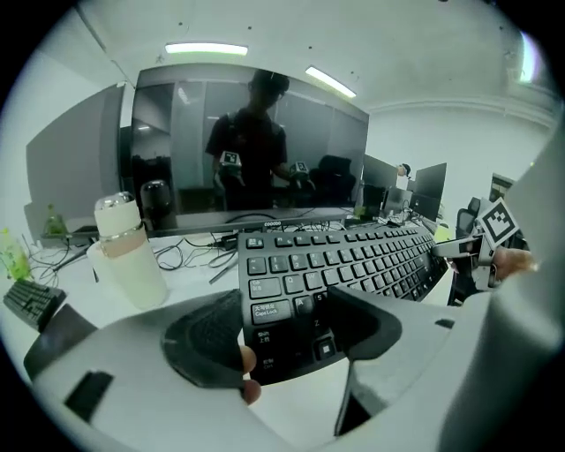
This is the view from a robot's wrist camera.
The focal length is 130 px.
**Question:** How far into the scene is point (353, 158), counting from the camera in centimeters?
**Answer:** 36.0

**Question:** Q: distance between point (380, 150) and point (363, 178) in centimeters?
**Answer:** 276.1

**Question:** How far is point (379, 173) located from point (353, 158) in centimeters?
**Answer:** 90.2

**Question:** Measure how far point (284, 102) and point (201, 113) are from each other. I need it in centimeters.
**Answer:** 17.7

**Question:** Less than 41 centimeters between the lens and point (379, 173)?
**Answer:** no

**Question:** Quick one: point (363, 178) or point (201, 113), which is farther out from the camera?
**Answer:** point (363, 178)

